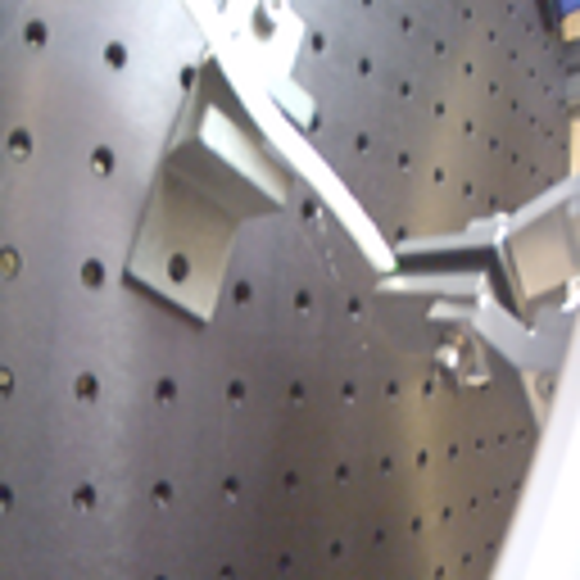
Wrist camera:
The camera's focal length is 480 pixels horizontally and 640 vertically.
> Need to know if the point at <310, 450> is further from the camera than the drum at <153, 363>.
I don't see the drum anywhere in the frame.
> Is the fixture at <201, 178> nearer the camera than the point at <310, 387>, or is it the reverse? Answer in a sentence.
Comparing the fixture at <201, 178> with the point at <310, 387>, the nearer to the camera is the fixture at <201, 178>.
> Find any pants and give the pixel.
I don't see the pants anywhere in the frame.
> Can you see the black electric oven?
no
